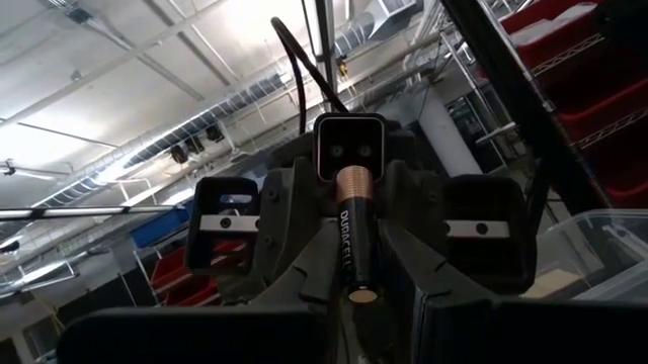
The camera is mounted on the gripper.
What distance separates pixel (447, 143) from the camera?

Around 4369 millimeters.

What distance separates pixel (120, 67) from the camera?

Around 2805 millimeters.

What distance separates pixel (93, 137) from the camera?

Around 3412 millimeters.

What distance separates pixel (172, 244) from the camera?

Around 3456 millimeters.

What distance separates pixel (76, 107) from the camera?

Around 2975 millimeters.

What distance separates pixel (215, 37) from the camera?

Around 2969 millimeters.

